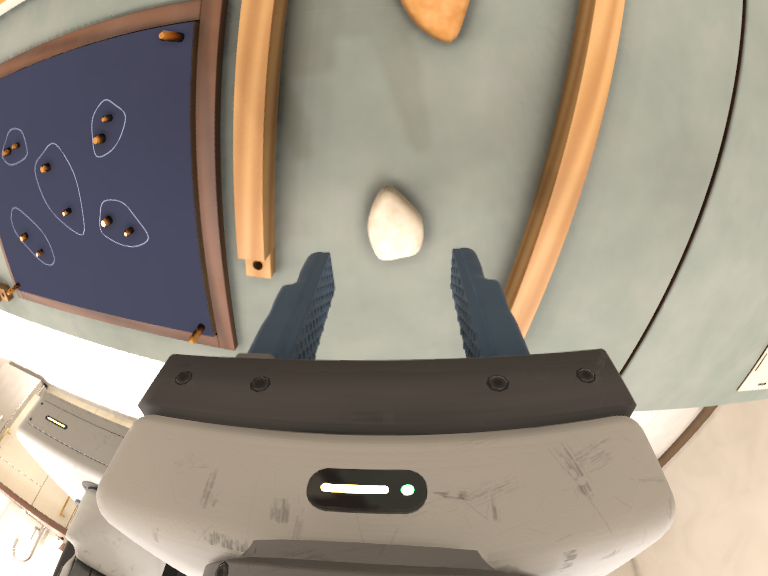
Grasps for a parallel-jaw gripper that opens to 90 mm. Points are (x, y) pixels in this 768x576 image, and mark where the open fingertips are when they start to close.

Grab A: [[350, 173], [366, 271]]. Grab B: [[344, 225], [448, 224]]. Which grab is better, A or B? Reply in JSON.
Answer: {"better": "B", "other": "slips"}

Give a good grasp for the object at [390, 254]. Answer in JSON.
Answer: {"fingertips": [[351, 225], [440, 215]]}

